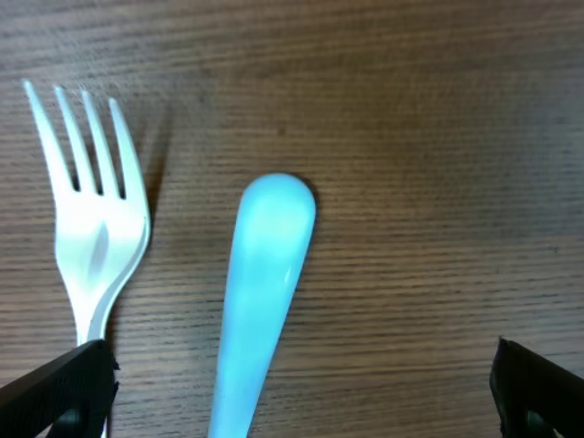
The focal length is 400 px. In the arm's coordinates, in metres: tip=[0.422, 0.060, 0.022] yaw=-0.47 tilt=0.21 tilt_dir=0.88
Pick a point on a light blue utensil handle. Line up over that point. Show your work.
Light blue utensil handle: pixel (275, 217)
Spot straight below the gripper: (296, 300)
Error right in the picture: about -0.006 m
Error up in the picture: about 0.028 m
Picture right, in the arm's axes = (cos(yaw), sin(yaw)) = (cos(-0.47), sin(-0.47)) = (0.892, -0.453)
Picture up, in the arm's axes = (-sin(yaw), cos(yaw)) = (0.453, 0.892)
Move = error right * picture right + error up * picture up = -0.006 * (0.892, -0.453) + 0.028 * (0.453, 0.892) = (0.007, 0.028) m
Goal = tip + move = (0.422, 0.060) + (0.007, 0.028) = (0.429, 0.088) m
Distance to move = sqrt(0.007^2 + 0.028^2) = 0.029 m
Lined up before the move (within 0.02 m)? 0.029 >= 0.02, so no
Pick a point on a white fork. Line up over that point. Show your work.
White fork: pixel (102, 220)
Spot straight below the gripper: (296, 300)
Error right in the picture: about -0.059 m
Error up in the picture: about 0.026 m
Picture right, in the arm's axes = (cos(yaw), sin(yaw)) = (cos(-0.47), sin(-0.47)) = (0.892, -0.453)
Picture up, in the arm's axes = (-sin(yaw), cos(yaw)) = (0.453, 0.892)
Move = error right * picture right + error up * picture up = -0.059 * (0.892, -0.453) + 0.026 * (0.453, 0.892) = (-0.041, 0.050) m
Goal = tip + move = (0.422, 0.060) + (-0.041, 0.050) = (0.381, 0.110) m
Distance to move = sqrt((-0.041)^2 + 0.050^2) = 0.065 m
Lined up before the move (within 0.02 m)? 0.065 >= 0.02, so no
